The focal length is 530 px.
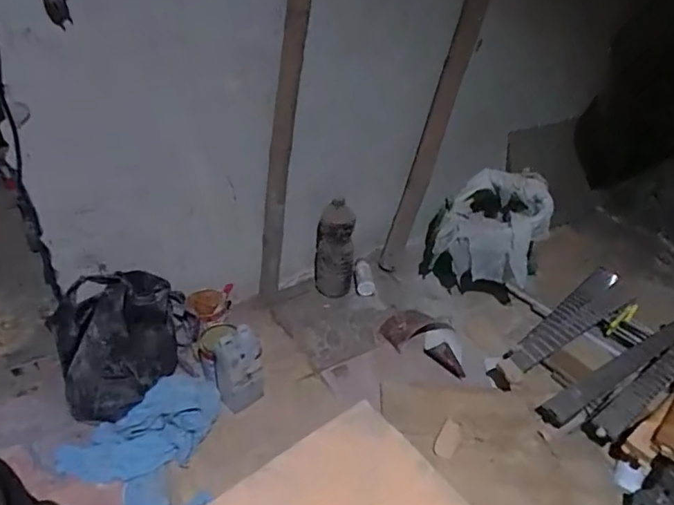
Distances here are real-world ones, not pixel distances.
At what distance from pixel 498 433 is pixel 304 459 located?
2.224 feet

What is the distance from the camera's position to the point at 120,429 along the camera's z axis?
3.690 feet

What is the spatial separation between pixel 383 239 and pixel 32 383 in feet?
3.398

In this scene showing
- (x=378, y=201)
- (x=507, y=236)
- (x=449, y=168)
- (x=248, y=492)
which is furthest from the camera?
(x=449, y=168)

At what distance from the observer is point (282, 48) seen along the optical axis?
1.127 m

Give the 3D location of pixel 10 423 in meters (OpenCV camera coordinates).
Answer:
(-0.751, 0.392, 1.213)

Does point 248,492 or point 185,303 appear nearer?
point 248,492

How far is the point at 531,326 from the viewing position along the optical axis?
1509 millimetres

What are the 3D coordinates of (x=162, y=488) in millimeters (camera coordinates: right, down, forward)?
(-359, 484, 1084)

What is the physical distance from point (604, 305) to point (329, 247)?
770mm

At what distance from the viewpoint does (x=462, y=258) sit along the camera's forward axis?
1451 millimetres

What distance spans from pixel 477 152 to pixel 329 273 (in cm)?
75.3

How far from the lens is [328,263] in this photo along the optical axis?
1540mm

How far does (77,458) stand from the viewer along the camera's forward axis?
1111 millimetres

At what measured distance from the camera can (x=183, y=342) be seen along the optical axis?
55.68 inches

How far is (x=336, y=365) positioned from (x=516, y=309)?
578mm

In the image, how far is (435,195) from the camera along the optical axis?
1906mm

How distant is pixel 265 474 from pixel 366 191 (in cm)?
105.9

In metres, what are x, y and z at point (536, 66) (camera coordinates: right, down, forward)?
(0.665, -0.621, 1.766)

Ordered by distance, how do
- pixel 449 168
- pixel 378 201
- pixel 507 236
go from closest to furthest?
pixel 507 236 → pixel 378 201 → pixel 449 168

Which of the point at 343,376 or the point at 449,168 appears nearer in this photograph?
the point at 343,376

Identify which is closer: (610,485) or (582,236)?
(610,485)

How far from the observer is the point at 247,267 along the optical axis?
58.36 inches
